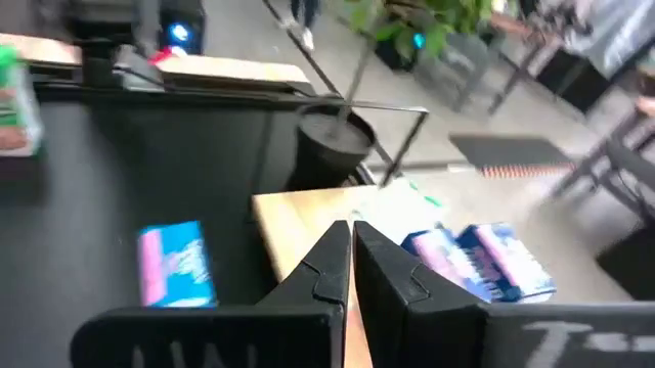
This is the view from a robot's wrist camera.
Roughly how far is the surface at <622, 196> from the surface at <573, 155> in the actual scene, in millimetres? 1111 millimetres
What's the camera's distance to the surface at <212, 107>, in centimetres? 59.4 centimetres
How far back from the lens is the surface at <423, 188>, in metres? 2.112 metres
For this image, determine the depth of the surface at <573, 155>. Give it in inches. 131.5 inches
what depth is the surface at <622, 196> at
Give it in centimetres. 236.5 centimetres
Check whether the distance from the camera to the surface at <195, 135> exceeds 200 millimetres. Yes
